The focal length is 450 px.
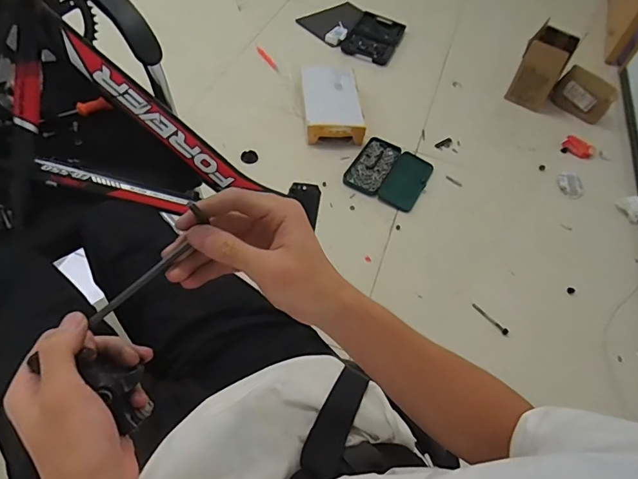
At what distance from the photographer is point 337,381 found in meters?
0.450

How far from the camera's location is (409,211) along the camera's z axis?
1.384 metres

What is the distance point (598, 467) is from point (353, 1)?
2174 millimetres

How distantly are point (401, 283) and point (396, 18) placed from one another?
1.343 meters

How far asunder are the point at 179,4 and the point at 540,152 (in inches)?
61.82

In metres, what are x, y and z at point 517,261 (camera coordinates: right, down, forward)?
(0.599, 0.065, 1.322)

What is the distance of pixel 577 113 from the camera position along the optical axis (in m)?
1.692

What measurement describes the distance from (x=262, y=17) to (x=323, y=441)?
192.6cm

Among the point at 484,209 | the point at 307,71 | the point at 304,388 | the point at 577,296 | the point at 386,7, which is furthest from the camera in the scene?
the point at 386,7

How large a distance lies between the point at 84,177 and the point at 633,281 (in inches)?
56.40

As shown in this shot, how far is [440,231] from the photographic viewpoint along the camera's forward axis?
1363 millimetres

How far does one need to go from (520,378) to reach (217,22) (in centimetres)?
173.8

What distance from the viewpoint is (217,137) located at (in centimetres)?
150.9

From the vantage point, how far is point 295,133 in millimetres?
1529

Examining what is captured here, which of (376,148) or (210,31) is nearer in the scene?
(376,148)

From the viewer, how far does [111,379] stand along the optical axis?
312 mm

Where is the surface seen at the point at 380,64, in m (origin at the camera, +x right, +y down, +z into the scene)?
(0.254, -0.711, 1.806)

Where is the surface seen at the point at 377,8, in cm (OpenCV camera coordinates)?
(26.9, -105.0, 202.0)

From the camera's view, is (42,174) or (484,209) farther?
(484,209)

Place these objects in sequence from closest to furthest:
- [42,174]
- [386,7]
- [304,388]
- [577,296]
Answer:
[304,388]
[42,174]
[577,296]
[386,7]

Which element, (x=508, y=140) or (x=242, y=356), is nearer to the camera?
(x=242, y=356)

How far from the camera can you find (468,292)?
121.8cm

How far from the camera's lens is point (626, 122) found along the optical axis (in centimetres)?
169.4
